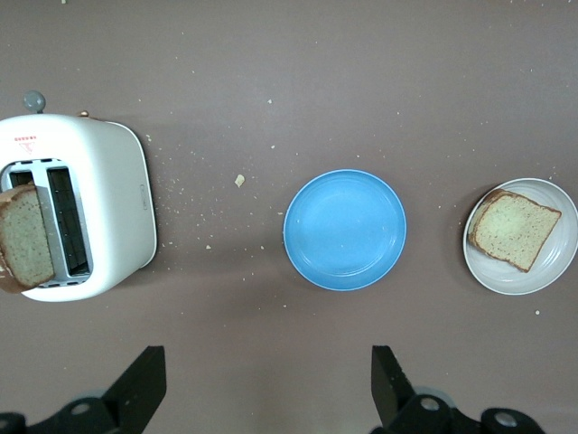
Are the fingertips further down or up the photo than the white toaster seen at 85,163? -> In the photo, the fingertips appear further down.
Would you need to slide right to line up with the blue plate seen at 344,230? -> Yes
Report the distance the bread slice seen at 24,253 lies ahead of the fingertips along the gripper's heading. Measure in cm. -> Roughly 20.7 cm ahead of the tips.
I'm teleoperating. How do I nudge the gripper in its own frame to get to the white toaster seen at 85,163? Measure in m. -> Move the gripper 0.228 m left, 0.108 m up and 0.245 m forward.
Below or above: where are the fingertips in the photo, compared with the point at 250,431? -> The fingertips appear above the point at 250,431 in the photo.
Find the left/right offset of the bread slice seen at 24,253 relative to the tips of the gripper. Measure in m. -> Just about 0.275 m left.
